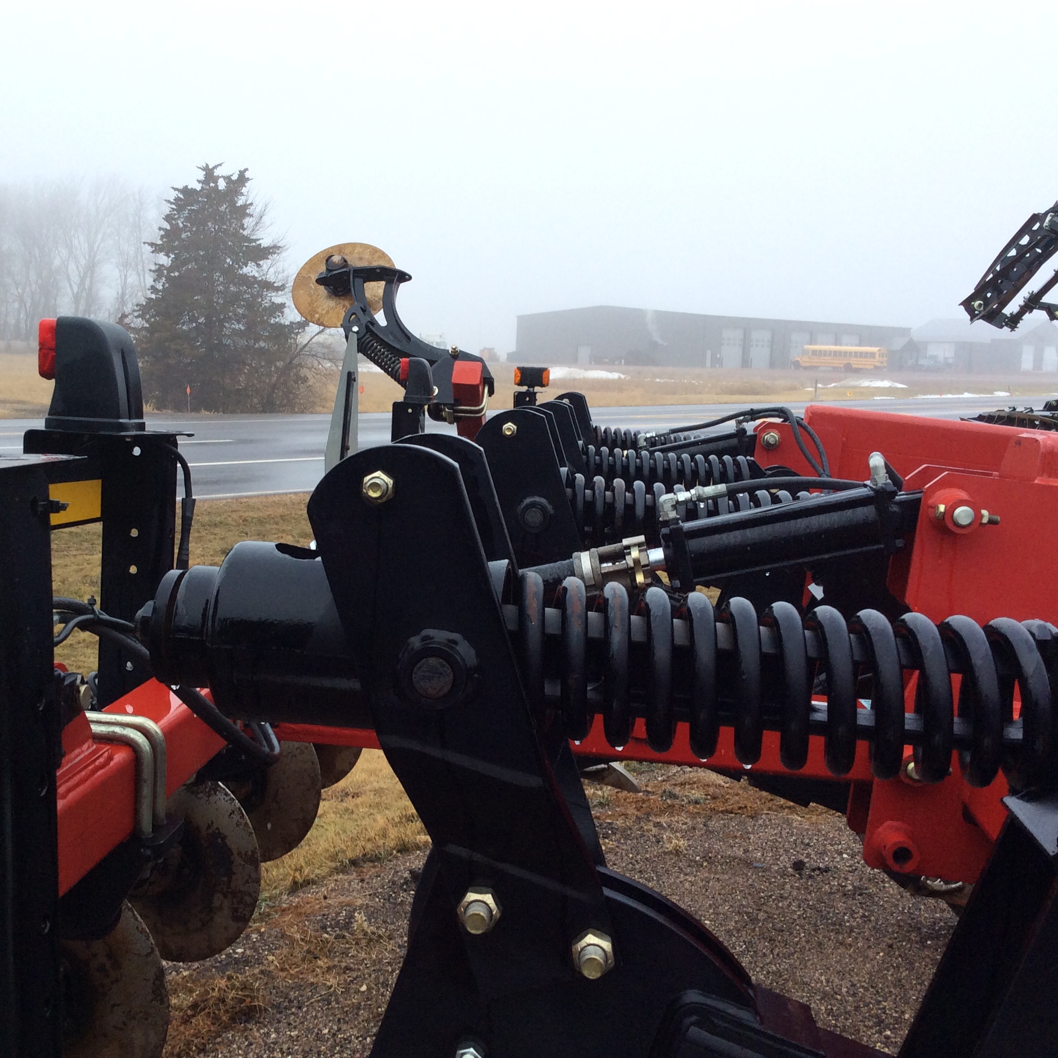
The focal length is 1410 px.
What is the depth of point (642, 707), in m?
1.082
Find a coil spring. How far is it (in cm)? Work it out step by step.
Location: (785, 681)
Opposite edges: (518, 646), (1052, 716)
Size in pixels = √((1052 - 518)² + (716 - 646)²) = 539 px
True size ≈ 41.1 cm
Depth = focal length × true size / size in pixels = 1410 × 41.1 / 539 = 107.5 cm
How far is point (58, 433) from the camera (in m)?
1.559
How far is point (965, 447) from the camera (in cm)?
204.4
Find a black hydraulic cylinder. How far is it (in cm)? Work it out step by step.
Location: (789, 534)
Opposite edges: (667, 557), (918, 511)
Size in pixels = √((918 - 667)² + (557 - 511)²) = 255 px
True size ≈ 26.2 cm
Depth = focal length × true size / size in pixels = 1410 × 26.2 / 255 = 144.9 cm
